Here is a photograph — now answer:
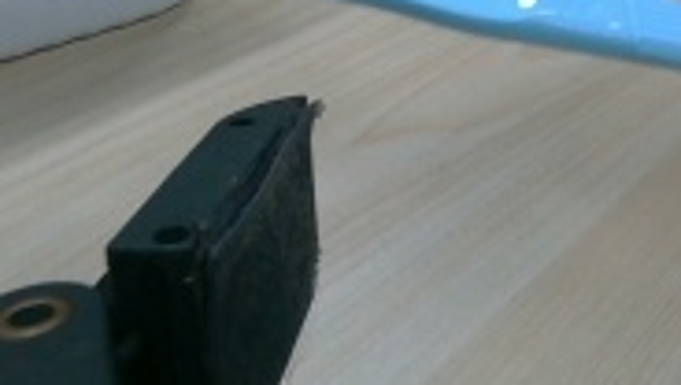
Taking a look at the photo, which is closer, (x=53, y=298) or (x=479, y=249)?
(x=53, y=298)

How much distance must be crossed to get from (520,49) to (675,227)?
0.302 feet

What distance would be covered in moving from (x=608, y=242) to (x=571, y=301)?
1.12 inches

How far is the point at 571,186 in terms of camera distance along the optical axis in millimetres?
259

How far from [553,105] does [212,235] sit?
0.751 ft

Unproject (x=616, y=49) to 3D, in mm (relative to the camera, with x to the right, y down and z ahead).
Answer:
(43, -22, 118)

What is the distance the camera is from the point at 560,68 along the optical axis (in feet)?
0.979

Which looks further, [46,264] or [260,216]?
[46,264]

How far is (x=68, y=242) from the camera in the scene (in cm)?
21.9

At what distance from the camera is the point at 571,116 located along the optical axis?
28.1 cm

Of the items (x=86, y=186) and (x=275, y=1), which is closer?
(x=86, y=186)

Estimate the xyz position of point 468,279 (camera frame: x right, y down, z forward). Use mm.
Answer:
(37, 25, 230)

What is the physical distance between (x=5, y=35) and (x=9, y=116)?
0.024 meters

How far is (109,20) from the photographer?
26.3 centimetres

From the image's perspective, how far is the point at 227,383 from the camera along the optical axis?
0.078 metres

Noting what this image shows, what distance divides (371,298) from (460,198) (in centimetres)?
4.7

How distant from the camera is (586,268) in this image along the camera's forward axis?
23.8cm

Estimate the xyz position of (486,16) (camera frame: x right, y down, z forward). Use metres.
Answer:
(0.021, -0.025, 0.110)

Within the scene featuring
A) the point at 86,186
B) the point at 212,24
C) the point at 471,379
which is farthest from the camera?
the point at 212,24

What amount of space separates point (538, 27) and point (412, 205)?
5.29 inches

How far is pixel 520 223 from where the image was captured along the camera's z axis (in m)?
0.245

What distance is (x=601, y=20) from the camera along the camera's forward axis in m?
0.115

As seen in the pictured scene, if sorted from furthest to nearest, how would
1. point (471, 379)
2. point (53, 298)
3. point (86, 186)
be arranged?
1. point (86, 186)
2. point (471, 379)
3. point (53, 298)
